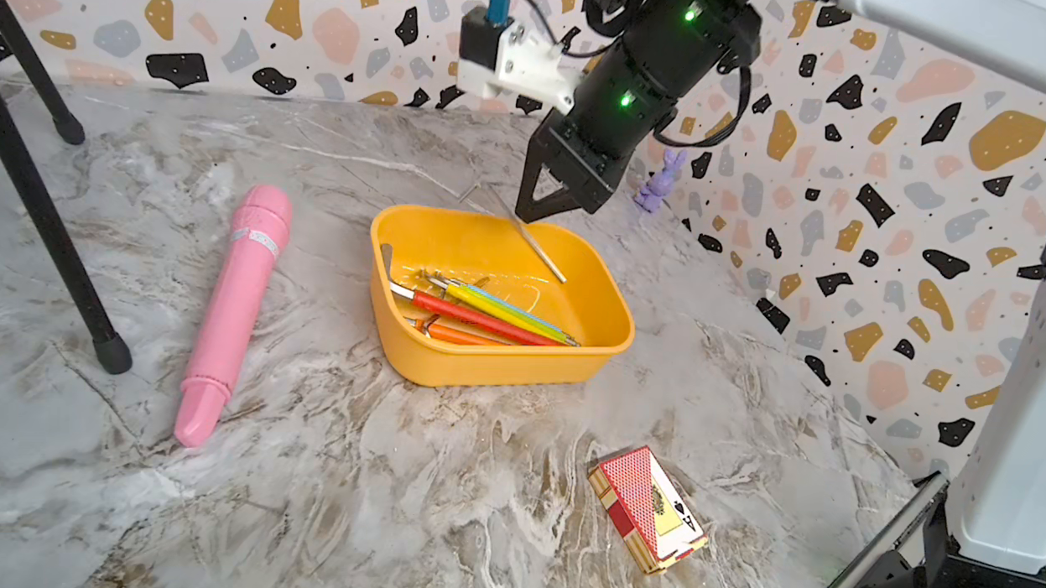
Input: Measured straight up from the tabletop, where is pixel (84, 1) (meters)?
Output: about 0.060 m
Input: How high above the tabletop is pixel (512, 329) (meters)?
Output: about 0.018 m
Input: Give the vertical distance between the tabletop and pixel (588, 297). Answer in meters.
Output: about 0.027 m
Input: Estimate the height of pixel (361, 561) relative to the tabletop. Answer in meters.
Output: about 0.000 m
